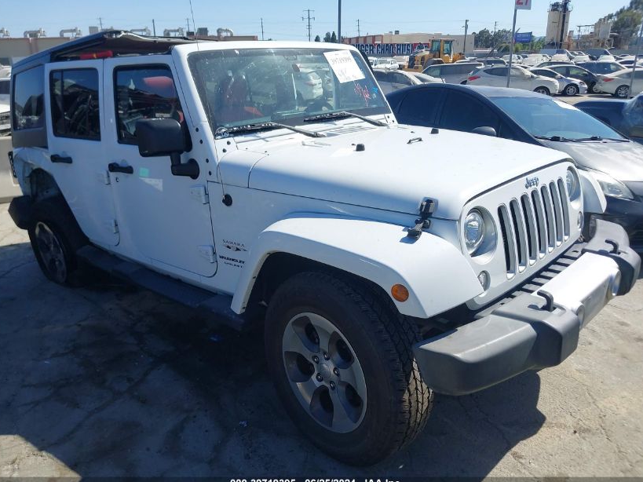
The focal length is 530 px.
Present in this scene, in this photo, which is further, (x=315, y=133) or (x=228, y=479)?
(x=315, y=133)

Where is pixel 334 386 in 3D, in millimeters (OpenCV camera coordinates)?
(67, 733, 2680)

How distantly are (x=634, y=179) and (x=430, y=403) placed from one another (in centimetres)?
396

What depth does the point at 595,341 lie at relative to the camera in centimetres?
389

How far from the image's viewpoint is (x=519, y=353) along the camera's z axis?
2.19 metres

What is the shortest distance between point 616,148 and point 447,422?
416cm

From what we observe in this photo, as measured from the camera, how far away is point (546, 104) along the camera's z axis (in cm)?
645

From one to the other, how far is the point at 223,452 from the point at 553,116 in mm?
5355

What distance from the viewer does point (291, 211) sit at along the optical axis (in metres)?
2.78

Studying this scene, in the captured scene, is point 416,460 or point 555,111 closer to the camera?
point 416,460

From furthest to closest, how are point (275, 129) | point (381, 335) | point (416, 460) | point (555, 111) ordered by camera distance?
1. point (555, 111)
2. point (275, 129)
3. point (416, 460)
4. point (381, 335)

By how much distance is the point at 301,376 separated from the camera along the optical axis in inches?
113

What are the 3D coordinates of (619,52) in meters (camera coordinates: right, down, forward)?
(32.68, -20.60, 58.49)

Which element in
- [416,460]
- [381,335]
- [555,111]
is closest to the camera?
[381,335]

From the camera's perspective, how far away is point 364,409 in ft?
8.10

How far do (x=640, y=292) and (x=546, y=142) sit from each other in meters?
1.87

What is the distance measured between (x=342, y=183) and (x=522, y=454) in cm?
169

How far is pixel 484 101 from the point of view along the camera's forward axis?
6.17 metres

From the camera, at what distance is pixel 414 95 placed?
696 centimetres

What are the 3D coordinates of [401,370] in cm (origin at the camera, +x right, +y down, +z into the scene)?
(34, 56, 229)

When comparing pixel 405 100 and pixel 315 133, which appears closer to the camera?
pixel 315 133

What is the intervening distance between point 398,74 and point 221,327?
49.8 ft

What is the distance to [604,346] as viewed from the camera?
3807 mm
